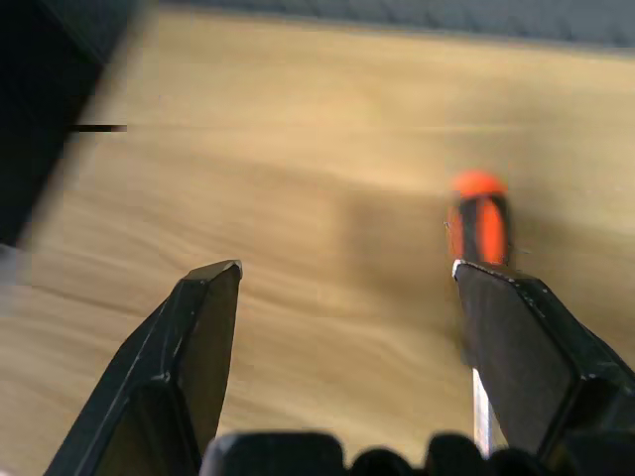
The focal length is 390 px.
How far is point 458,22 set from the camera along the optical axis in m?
0.25

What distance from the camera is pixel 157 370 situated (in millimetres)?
62

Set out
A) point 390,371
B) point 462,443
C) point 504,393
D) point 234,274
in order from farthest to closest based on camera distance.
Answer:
point 390,371, point 234,274, point 504,393, point 462,443

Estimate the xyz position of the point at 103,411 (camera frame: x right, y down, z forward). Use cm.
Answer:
(-3.2, 2.6, 5.8)

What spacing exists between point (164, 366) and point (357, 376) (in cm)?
14.2

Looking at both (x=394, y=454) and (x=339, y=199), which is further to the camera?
(x=339, y=199)

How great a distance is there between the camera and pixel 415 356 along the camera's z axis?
0.19 meters

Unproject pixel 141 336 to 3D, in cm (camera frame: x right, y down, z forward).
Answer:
(-3.1, 1.7, 6.8)

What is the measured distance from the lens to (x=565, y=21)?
0.748 ft

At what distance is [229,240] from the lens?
9.15 inches

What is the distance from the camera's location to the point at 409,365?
18.6cm

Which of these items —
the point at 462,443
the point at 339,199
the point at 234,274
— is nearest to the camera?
the point at 462,443

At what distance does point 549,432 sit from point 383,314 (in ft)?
0.43

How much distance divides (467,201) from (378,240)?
50 millimetres

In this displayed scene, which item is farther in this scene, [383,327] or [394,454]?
[383,327]

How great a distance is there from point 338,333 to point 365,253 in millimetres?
45

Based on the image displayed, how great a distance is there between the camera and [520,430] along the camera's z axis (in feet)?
0.24

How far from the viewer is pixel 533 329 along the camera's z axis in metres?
0.07

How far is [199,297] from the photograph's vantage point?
0.245 ft

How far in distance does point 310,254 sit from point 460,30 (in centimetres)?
17.9

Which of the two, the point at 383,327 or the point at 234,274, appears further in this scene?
the point at 383,327

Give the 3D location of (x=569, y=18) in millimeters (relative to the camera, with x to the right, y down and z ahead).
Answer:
(146, -130, 226)
